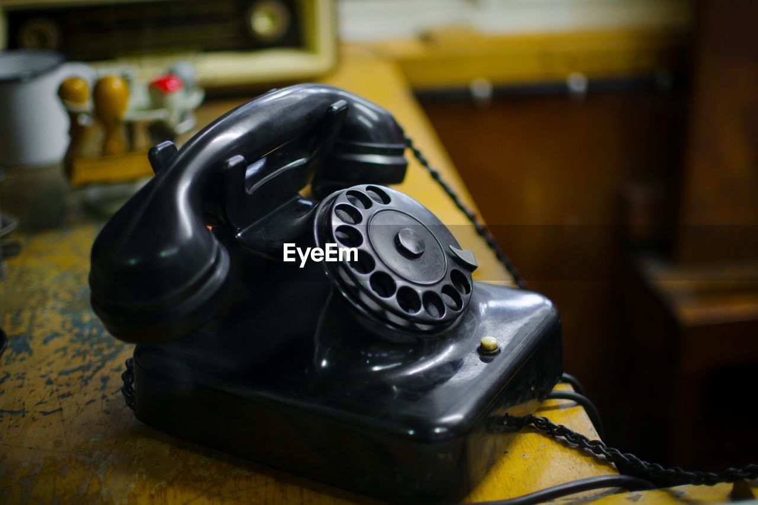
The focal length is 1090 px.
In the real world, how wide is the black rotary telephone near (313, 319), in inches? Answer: 8.5 inches
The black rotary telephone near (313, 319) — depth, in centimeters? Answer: 53.7 centimeters
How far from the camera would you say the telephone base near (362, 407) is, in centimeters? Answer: 50.4 centimeters
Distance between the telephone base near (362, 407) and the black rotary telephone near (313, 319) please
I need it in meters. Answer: 0.056 meters
